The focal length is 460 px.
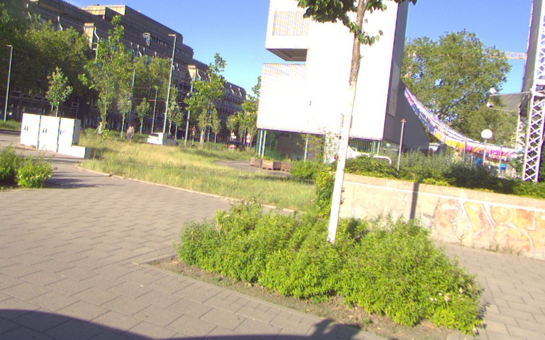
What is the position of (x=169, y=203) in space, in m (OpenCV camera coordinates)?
(-1.95, 0.60, 8.51)

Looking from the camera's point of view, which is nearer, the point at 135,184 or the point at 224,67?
the point at 135,184

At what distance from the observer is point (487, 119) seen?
72423mm

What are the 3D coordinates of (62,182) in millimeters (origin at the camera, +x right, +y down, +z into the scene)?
(-4440, 272, 9300)

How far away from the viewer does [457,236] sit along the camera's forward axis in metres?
8.50

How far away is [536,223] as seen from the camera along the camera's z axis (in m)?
8.08

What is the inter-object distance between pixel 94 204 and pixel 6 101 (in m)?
71.7

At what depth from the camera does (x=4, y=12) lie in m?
8.19

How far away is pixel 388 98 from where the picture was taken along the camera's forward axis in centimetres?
3283

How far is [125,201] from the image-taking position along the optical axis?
26.4ft

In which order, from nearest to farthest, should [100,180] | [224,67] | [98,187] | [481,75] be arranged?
1. [98,187]
2. [100,180]
3. [224,67]
4. [481,75]

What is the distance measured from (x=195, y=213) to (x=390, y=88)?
89.9 ft

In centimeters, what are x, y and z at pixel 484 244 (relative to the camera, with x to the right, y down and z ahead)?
(351, 119, 834)

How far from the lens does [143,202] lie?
27.1 ft

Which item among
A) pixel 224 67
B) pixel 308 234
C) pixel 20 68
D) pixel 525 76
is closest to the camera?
pixel 308 234

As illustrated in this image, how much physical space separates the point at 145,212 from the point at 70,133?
12354 mm

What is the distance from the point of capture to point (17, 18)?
27.3 ft

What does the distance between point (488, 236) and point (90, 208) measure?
6.63m

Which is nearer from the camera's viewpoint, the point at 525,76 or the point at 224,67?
the point at 525,76

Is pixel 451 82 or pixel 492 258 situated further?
pixel 451 82

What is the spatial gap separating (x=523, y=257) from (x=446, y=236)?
1.14 meters

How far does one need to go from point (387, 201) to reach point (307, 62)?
2684 centimetres

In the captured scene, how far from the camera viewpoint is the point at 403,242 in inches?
210
